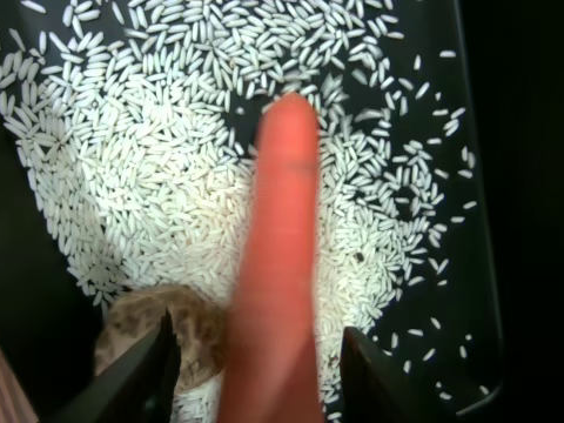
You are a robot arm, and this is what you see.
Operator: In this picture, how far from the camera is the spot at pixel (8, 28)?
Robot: ~11.0 cm
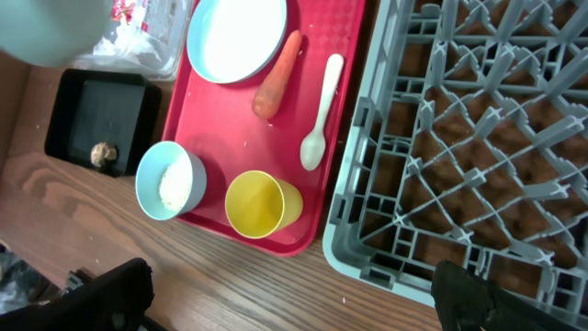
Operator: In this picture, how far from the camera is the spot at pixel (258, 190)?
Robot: ~37.6 cm
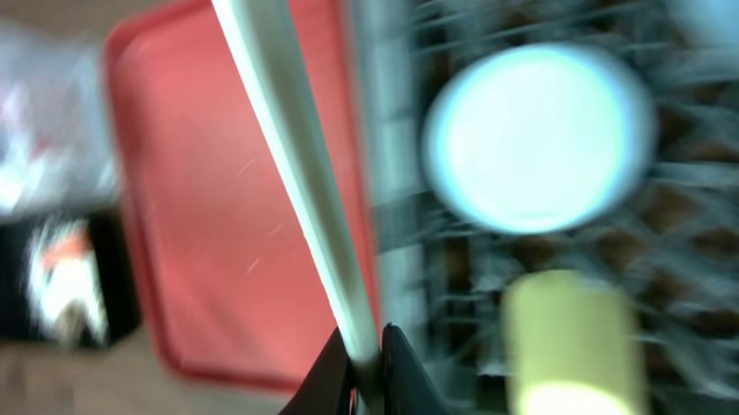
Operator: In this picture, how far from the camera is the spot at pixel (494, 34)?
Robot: ~26.5 cm
